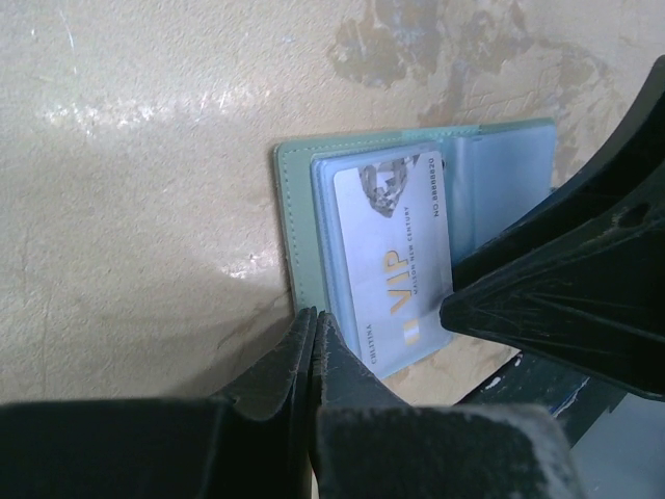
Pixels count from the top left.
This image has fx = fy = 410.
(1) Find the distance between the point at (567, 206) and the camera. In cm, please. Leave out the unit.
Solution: 15.9
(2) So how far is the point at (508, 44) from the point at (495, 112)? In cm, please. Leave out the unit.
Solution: 3.5
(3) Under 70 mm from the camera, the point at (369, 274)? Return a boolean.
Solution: false
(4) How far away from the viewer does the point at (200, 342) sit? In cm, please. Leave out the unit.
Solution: 13.4
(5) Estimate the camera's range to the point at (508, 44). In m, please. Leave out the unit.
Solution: 0.202
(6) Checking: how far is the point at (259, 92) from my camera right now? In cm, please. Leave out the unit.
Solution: 13.3
